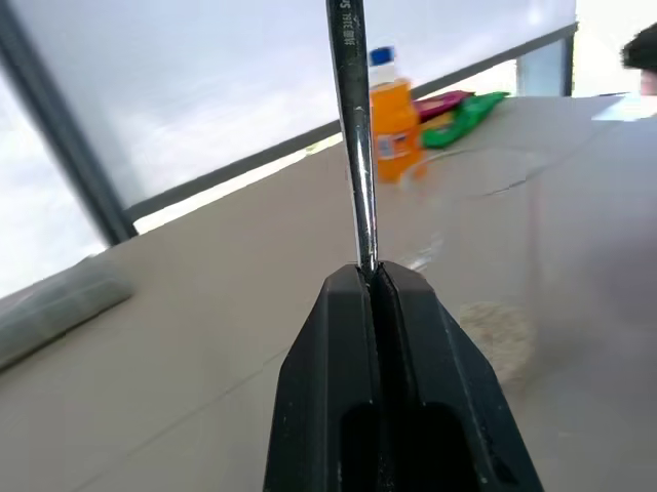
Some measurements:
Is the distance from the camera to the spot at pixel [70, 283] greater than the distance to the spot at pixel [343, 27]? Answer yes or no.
Yes
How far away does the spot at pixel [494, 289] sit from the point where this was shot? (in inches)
11.5
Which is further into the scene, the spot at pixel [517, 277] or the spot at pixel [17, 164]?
spot at pixel [17, 164]
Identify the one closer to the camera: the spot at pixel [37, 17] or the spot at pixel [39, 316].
spot at pixel [39, 316]
